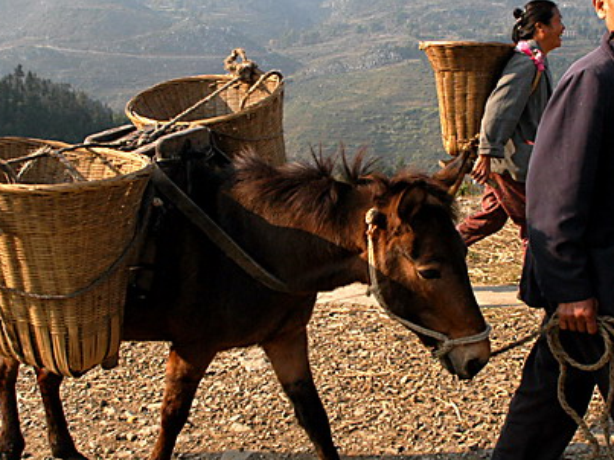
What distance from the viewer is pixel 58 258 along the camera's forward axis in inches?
140

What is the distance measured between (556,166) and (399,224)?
0.65 meters

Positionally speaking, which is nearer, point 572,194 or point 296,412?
point 572,194

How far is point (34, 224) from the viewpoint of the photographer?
137 inches

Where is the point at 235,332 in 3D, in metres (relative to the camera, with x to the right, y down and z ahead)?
(-0.33, 0.47, 4.01)

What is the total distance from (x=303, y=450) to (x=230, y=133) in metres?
1.83

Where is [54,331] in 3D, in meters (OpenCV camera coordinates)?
(-1.04, 0.42, 3.68)

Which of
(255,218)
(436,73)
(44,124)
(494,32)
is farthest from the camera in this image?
(494,32)

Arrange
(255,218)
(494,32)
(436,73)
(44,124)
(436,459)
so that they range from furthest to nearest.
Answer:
1. (494,32)
2. (44,124)
3. (436,73)
4. (436,459)
5. (255,218)

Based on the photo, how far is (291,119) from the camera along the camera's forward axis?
6007cm

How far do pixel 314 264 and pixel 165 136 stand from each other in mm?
999

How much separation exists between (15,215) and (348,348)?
334 cm

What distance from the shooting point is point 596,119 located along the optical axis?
325cm

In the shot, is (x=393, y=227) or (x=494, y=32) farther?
(x=494, y=32)

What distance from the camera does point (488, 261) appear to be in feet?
28.6

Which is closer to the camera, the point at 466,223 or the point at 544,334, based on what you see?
the point at 544,334

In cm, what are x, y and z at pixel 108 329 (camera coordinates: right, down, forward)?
(-85, 43, 383)

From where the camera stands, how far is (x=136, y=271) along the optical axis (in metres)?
4.05

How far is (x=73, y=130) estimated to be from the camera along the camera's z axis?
3217cm

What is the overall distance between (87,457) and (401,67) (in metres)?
70.3

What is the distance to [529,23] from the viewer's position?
6.10 metres

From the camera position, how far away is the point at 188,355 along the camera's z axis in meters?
4.17

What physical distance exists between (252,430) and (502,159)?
2.50 metres
